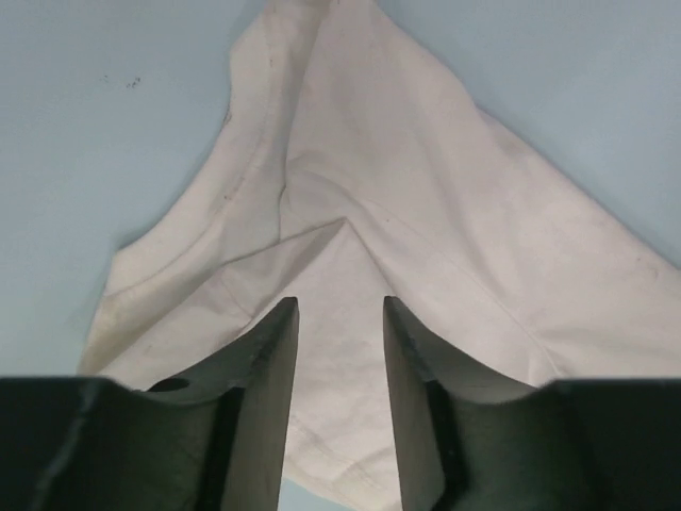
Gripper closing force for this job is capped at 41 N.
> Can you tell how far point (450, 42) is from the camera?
Around 21.2 cm
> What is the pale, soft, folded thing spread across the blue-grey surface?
It is a piece of pale fabric, possibly a garment such as a shirt.
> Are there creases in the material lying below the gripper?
Yes, several creases.
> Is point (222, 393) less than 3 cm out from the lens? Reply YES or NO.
NO
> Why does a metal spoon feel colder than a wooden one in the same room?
Metal conducts heat away from your hand faster than wood does.
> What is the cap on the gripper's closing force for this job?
The closing force is capped at 41 N.
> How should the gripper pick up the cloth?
Pinch a raised fold gently, then lift slowly.
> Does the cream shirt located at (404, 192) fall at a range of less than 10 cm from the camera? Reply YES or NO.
NO
